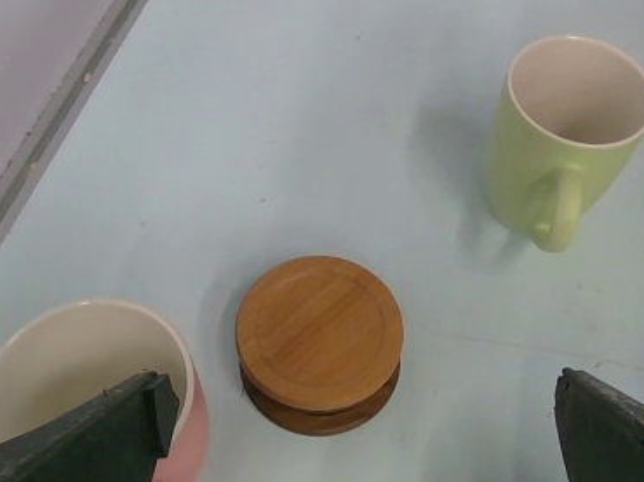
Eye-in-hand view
If I tell you to grab whichever is farther right in the image, which do you take, the yellow-green mug at (578, 101) or the pink mug at (84, 345)?
[A] the pink mug [B] the yellow-green mug
B
If a tool must reach the pink mug at (84, 345) from the side not facing the yellow-green mug at (578, 101), is that right or left, from the camera's view?
[A] right [B] left
B
